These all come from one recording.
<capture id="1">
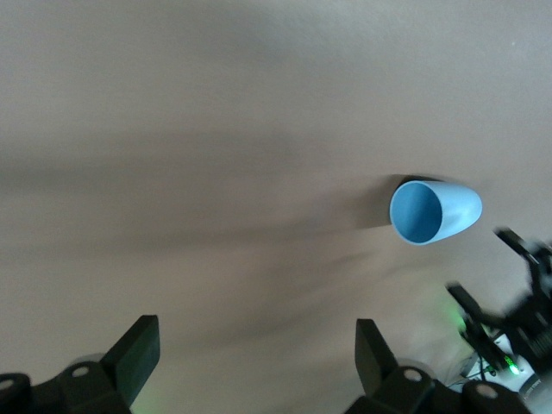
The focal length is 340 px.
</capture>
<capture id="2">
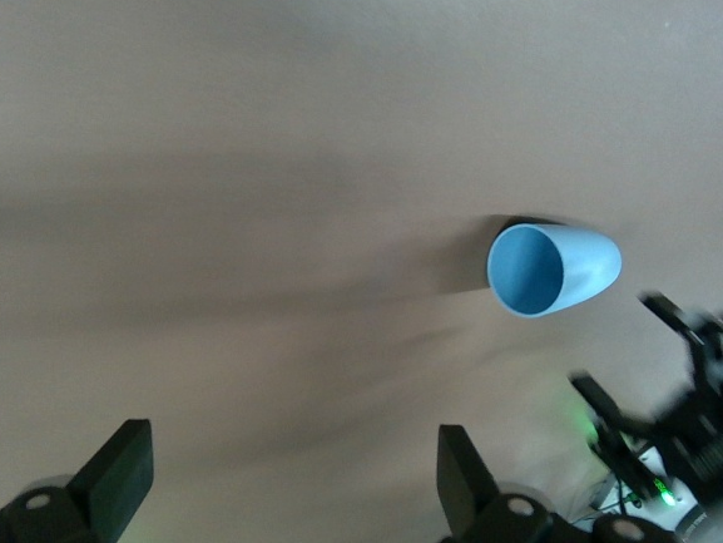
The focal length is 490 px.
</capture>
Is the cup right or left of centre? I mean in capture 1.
Right.
